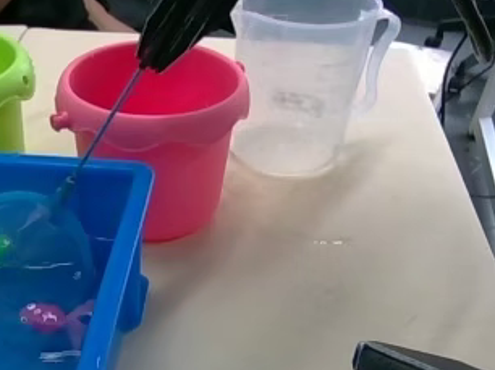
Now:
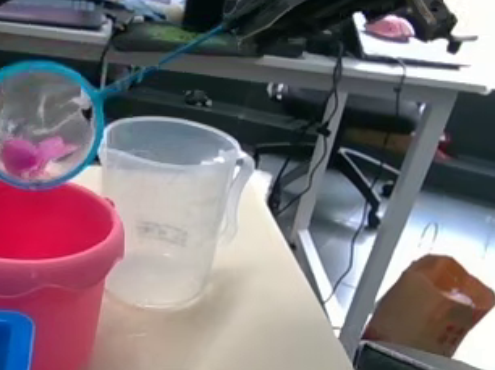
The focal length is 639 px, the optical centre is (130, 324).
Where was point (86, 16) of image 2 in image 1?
out of view
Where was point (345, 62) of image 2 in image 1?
out of view
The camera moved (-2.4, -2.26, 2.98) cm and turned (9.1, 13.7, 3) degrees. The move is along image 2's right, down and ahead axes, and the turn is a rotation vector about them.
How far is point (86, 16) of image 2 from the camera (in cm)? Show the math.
Same point in image 1: out of view, so can't triangulate
Depth by eye ≈ 112.7 cm
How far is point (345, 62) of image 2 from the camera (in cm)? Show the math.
Same point in image 1: out of view, so can't triangulate
Depth by eye ≈ 104.4 cm
